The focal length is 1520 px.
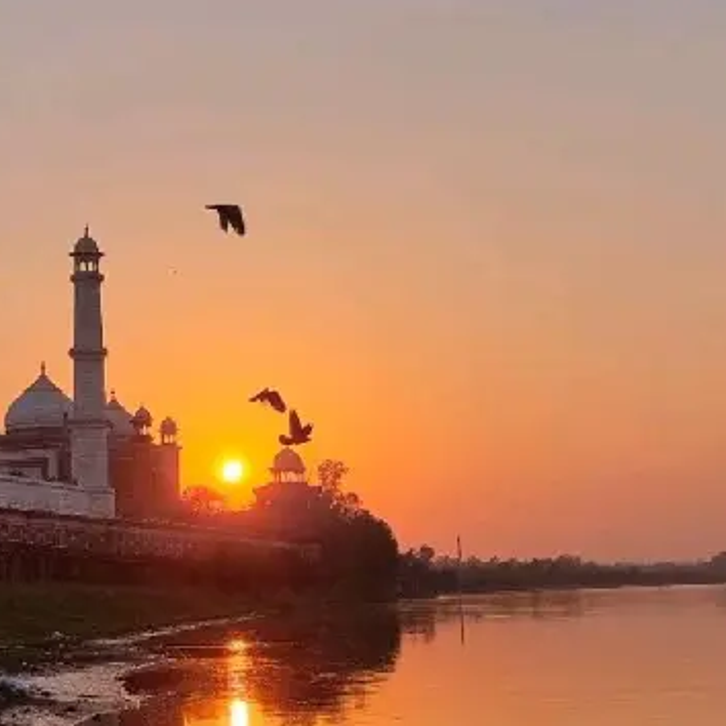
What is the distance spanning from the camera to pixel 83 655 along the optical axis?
44.1 metres

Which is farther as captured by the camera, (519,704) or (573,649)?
(573,649)

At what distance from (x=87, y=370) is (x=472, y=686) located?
45.3 m

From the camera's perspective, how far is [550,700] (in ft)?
114

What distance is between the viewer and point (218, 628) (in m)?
67.4

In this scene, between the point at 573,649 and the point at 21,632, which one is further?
the point at 573,649

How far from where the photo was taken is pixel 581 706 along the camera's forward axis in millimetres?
33146

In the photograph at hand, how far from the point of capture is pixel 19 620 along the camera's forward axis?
48941 mm

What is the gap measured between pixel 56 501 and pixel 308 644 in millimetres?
23938

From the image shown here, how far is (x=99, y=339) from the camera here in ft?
263

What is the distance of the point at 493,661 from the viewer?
49212 millimetres

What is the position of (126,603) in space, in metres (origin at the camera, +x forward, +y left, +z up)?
(67.15, 10.50, -10.69)

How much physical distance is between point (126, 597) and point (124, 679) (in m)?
33.0

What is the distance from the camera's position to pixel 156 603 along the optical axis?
238 ft

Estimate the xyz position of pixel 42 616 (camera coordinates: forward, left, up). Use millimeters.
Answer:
(52404, 11104, -8770)

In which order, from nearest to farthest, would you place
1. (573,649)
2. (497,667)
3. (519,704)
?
1. (519,704)
2. (497,667)
3. (573,649)

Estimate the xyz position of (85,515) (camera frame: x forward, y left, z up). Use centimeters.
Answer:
(7453, 1366, -752)

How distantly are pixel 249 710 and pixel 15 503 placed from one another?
138 ft

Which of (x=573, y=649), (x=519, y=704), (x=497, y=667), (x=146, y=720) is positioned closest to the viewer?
(x=146, y=720)

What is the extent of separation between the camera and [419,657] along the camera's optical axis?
5075 cm

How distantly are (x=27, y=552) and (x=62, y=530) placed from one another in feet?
14.6

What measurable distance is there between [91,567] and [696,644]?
29455 mm

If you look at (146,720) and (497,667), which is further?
(497,667)
